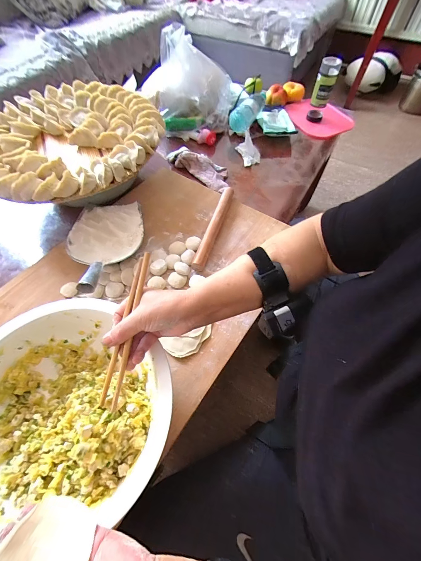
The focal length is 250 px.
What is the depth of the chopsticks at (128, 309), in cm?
31.7
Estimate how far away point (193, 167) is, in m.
0.72
